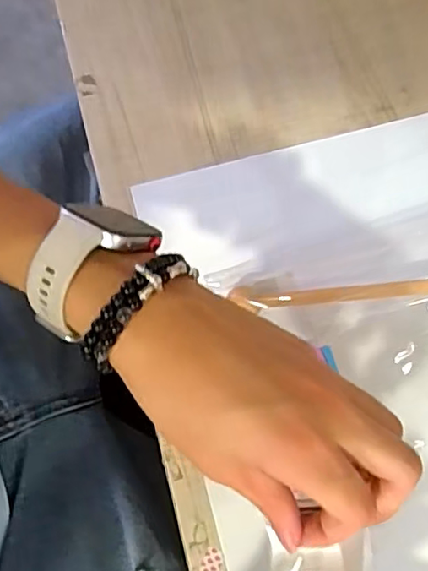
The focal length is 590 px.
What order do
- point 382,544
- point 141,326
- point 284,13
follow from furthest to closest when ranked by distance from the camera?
point 284,13, point 382,544, point 141,326

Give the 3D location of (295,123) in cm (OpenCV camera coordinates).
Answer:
(6.2, -12.2, 44.9)

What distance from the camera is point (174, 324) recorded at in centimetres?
24.6

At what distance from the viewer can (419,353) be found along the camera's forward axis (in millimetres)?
392

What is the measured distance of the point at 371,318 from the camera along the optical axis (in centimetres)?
39.7

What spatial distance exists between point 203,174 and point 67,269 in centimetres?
21.1

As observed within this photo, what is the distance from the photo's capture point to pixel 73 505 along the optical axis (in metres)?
0.447

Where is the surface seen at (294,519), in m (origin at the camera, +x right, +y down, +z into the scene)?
(0.038, 0.109, 0.269)

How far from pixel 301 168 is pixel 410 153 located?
83mm

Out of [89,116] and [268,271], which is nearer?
[268,271]

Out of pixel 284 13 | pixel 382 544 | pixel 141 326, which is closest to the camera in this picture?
pixel 141 326

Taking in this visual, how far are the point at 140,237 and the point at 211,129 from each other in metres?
0.211

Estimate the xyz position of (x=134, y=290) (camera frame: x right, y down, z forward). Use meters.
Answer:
(-0.032, 0.002, 0.242)

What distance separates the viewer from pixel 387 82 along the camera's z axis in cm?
45.5

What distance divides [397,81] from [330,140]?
7.4 centimetres

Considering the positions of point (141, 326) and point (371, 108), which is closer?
point (141, 326)

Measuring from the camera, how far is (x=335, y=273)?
0.414 meters

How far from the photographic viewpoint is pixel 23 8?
4.430 feet

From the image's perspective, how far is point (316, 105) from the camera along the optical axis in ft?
1.482

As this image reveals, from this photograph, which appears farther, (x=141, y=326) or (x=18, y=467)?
(x=18, y=467)

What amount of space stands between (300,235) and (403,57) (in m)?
0.170

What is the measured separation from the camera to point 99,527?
446 mm

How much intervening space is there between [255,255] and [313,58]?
168 millimetres
